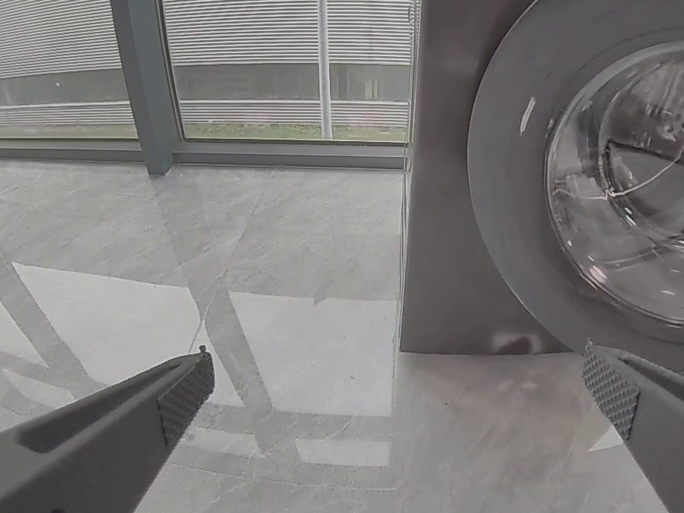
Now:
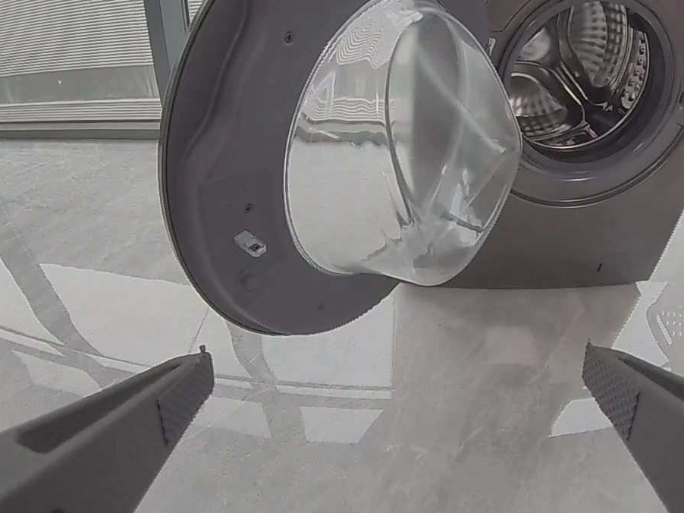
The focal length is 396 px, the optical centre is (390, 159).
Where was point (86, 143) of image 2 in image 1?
[61, 164]
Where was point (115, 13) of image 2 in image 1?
[87, 23]
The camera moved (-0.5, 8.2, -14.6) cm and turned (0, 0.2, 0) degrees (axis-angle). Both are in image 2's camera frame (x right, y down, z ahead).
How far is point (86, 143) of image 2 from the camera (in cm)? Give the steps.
Match in image 1: (61, 164)
Lens distortion: too large to triangulate
Estimated depth ≈ 136.4 cm
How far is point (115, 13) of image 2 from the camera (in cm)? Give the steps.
Match in image 1: (87, 23)
Lens distortion: too large to triangulate
Estimated depth ≈ 122.2 cm
